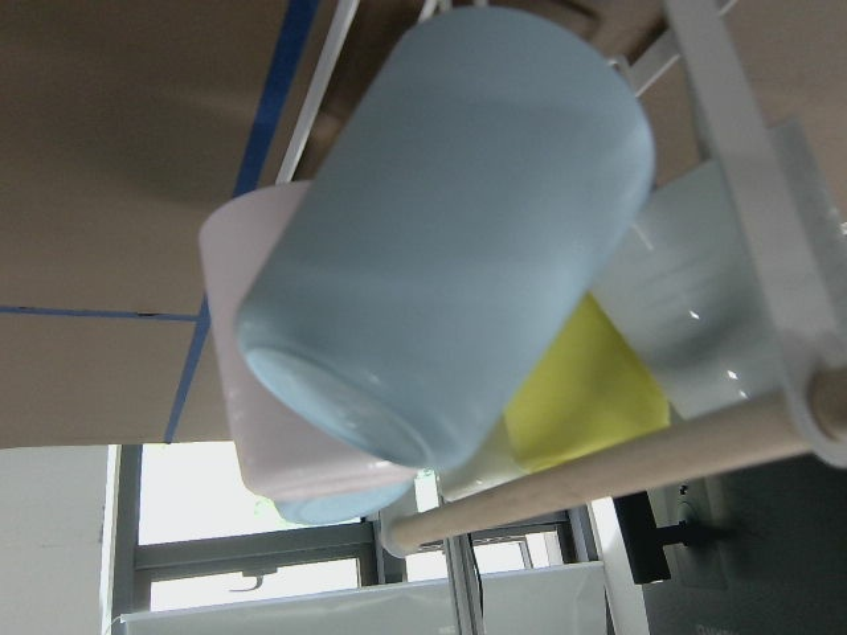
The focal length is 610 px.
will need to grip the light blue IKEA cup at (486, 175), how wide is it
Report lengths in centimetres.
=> 6.2 centimetres
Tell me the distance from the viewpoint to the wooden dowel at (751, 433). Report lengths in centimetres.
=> 12.3 centimetres
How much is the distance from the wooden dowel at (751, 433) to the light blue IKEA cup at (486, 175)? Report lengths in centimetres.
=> 7.4 centimetres
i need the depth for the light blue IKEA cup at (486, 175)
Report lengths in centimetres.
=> 11.8 centimetres
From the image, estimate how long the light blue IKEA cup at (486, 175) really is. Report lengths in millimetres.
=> 97 millimetres
